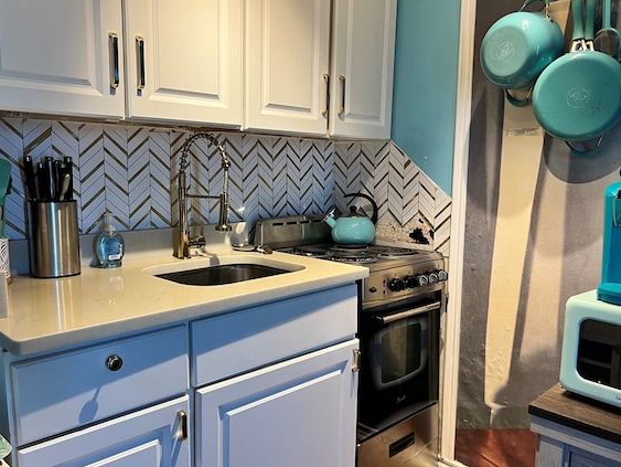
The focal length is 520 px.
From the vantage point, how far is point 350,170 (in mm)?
2561

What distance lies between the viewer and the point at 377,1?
7.12 feet

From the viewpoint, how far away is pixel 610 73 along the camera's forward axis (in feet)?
5.25

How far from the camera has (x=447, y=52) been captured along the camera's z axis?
2145 millimetres

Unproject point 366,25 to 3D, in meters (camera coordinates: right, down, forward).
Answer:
(0.23, -0.85, 2.14)

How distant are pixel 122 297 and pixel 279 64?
3.21 ft

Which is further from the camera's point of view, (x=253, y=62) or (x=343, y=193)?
(x=343, y=193)

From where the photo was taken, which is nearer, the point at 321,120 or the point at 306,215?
the point at 321,120

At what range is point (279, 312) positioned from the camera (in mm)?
1559

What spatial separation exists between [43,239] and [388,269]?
1146 millimetres

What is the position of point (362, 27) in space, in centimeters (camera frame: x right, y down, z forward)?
(21, -84, 212)

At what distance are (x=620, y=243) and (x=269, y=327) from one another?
96 centimetres

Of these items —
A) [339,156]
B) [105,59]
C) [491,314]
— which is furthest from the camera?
[339,156]

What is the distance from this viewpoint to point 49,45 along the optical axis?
4.37ft

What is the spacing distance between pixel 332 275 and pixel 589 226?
0.93m

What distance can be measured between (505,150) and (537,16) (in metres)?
0.48

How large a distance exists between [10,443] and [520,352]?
1.71 metres

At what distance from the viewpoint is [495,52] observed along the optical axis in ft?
5.94

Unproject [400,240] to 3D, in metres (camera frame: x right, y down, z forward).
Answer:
(0.41, 0.03, 2.37)

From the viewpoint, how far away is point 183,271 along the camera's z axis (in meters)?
1.90

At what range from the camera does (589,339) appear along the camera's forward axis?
1259 mm

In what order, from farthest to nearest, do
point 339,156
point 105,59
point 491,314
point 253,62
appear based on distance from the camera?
point 339,156 > point 491,314 > point 253,62 > point 105,59
